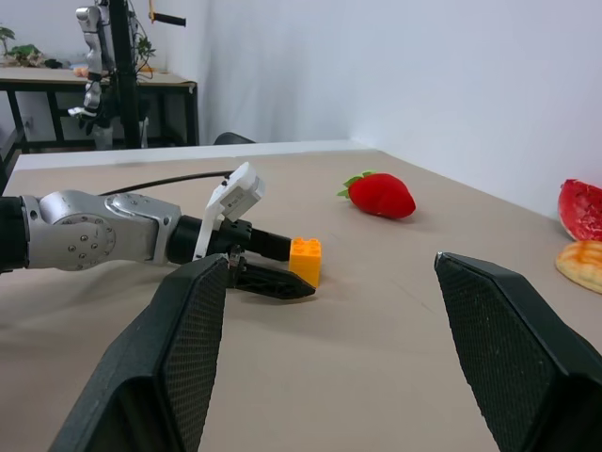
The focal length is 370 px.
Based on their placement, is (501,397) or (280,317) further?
(280,317)

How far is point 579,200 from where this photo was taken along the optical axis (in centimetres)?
52.5

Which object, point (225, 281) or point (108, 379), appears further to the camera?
point (225, 281)

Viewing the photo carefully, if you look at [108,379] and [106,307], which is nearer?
[108,379]

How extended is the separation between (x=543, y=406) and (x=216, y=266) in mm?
70

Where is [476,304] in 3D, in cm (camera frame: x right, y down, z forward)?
(3.9, 1.7, 8.1)

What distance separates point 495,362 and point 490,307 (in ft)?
0.035

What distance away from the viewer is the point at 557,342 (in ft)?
0.203

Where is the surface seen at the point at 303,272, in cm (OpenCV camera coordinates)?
(0.6, 4.5, 36.2)

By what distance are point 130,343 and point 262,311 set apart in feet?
0.890

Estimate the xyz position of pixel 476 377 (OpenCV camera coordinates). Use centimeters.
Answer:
(3.9, 3.3, 8.2)

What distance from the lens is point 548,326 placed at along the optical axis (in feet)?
0.212

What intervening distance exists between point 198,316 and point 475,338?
2.36 inches

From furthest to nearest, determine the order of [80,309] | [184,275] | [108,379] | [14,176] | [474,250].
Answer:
[14,176], [474,250], [80,309], [184,275], [108,379]

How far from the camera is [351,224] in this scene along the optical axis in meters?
0.511

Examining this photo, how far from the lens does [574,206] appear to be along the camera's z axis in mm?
527

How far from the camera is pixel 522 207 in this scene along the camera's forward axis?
0.633 meters

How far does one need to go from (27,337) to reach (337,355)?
23.6 centimetres

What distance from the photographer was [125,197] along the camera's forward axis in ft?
1.069

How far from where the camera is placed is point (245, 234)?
0.350m

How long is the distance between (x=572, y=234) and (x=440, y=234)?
0.194m

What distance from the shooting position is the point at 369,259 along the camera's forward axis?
0.428 metres

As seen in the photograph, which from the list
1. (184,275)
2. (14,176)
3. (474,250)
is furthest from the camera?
(14,176)
